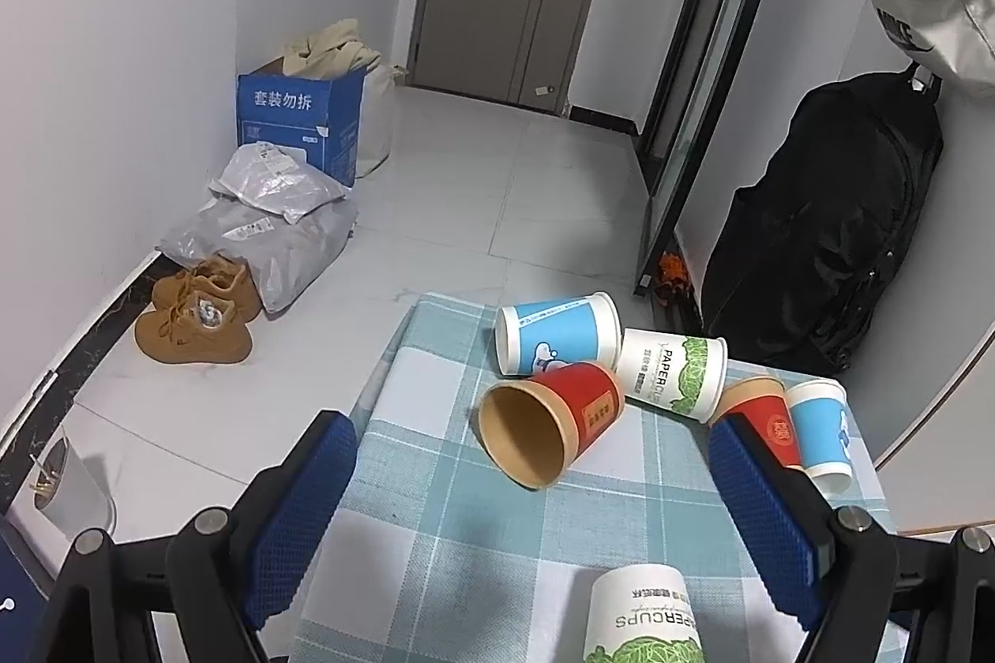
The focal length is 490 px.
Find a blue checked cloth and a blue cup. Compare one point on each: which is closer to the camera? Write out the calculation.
Blue checked cloth: at (453, 544), depth ≈ 24.4 cm
Blue cup: at (560, 331), depth ≈ 33.6 cm
Comparison: 24.4 < 33.6
Closer: blue checked cloth
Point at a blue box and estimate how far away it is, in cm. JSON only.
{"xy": [299, 117], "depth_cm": 101.1}
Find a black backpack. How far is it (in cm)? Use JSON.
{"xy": [832, 236], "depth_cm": 45.8}
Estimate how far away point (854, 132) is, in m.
0.440
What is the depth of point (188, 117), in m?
0.804
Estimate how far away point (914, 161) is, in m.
0.387
